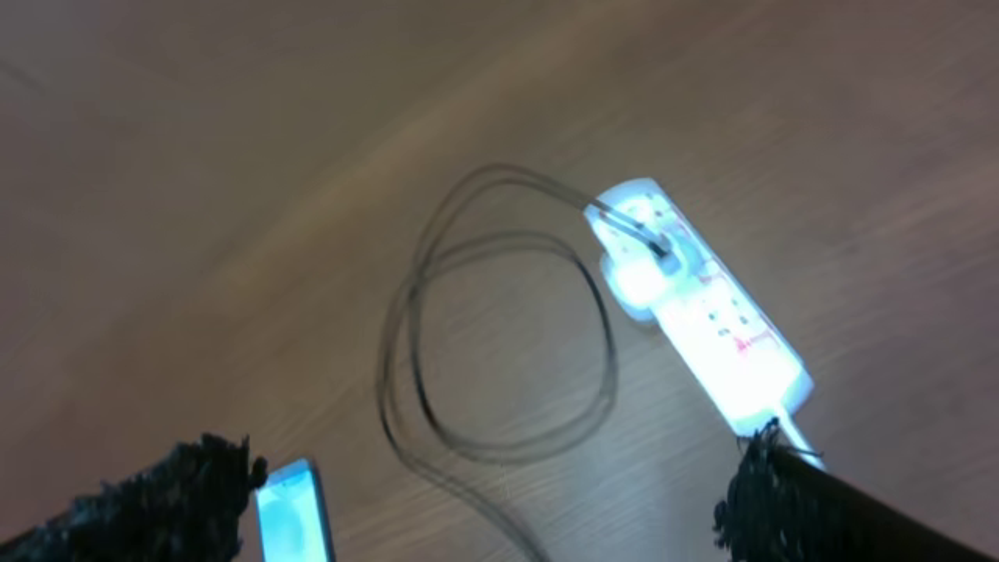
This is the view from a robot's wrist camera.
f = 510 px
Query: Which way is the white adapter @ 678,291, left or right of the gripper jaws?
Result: right
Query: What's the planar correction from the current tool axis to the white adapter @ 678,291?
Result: right 13.1 centimeters and down 8.9 centimeters
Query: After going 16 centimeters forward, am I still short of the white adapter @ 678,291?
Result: yes
